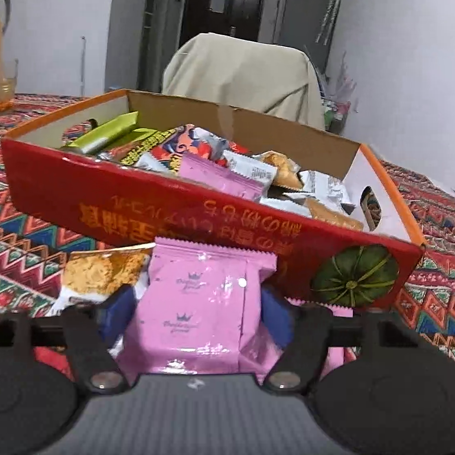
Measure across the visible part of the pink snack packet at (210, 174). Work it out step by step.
Physical size ≈ 7.1 cm
Opposite edges: (181, 163), (262, 193)
Size in pixels = √((262 - 181)² + (193 - 163)²) = 86 px
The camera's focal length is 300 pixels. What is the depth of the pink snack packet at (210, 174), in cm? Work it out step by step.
Distance = focal length · physical size / size in pixels = 300 · 7.1 / 86 = 24.8 cm
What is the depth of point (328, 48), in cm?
230.0
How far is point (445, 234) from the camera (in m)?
0.311
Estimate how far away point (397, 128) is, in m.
0.992
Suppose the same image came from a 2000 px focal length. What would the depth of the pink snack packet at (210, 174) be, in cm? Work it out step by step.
Distance = focal length · physical size / size in pixels = 2000 · 7.1 / 86 = 165.1 cm
